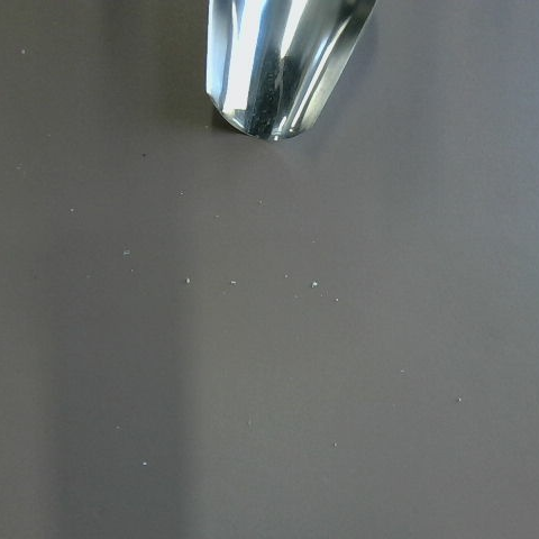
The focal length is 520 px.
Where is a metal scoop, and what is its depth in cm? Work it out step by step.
Pixel: (277, 53)
Edge pixels: (208, 70), (343, 70)
Size in pixels = 343 - 208 = 135 px
Actual size ≈ 7.8 cm
Distance = focal length * actual size / size in pixels = 520 * 7.8 / 135 = 30.0 cm
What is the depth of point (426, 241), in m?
0.331
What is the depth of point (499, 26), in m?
0.325
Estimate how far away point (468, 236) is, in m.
0.332
